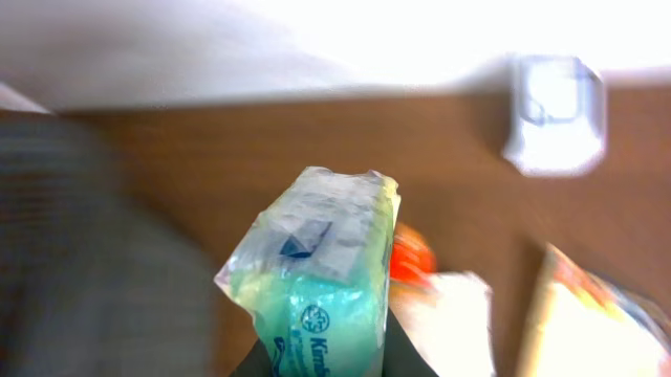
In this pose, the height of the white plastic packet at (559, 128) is 9 cm.
